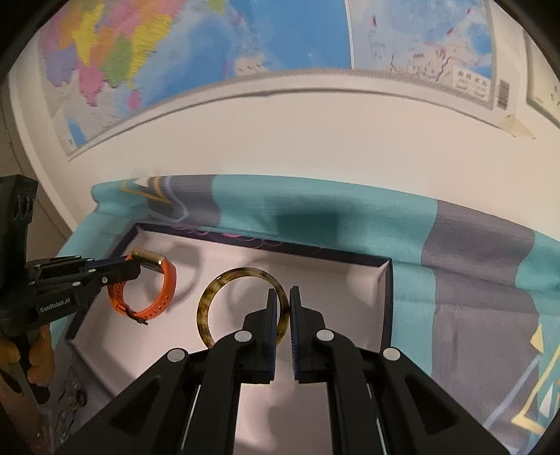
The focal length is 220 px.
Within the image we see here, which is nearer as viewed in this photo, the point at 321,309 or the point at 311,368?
the point at 311,368

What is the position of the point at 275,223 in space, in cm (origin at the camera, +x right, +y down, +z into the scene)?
(-0.7, -2.1, 24.8)

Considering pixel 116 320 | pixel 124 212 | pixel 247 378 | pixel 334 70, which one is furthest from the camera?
pixel 124 212

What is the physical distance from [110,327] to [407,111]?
0.364m

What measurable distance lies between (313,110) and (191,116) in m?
0.142

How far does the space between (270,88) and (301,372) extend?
0.208m

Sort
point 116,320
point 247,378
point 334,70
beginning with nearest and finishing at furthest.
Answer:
point 247,378 < point 334,70 < point 116,320

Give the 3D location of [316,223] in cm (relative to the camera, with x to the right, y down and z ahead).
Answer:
(3.8, -2.0, 22.9)

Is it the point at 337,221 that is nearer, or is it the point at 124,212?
the point at 337,221

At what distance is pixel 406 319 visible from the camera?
14.5 centimetres

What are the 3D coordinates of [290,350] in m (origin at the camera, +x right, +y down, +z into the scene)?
(0.007, 0.081, 0.146)

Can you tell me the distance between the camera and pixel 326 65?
0.130 meters

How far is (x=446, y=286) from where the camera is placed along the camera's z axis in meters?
0.151

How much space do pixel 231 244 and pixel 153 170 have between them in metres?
0.218

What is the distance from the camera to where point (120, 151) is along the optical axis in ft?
0.927

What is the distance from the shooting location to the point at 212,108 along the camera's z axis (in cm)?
19.0

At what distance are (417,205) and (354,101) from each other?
11.4 cm

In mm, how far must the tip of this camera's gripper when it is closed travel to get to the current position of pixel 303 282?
56

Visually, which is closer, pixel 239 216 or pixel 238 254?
pixel 238 254

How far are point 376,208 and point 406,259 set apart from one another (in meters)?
0.067

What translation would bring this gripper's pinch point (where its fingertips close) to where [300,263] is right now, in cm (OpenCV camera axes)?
(1.6, -1.8, 5.7)

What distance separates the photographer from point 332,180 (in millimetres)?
210

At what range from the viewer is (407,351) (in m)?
0.128

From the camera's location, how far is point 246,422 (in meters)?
0.111

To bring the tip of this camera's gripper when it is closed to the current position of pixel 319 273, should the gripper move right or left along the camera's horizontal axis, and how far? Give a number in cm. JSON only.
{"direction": "right", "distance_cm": 3.2}

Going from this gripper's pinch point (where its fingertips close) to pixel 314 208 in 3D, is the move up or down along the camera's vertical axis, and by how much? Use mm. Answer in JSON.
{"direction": "up", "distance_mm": 72}

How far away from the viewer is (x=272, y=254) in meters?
0.191
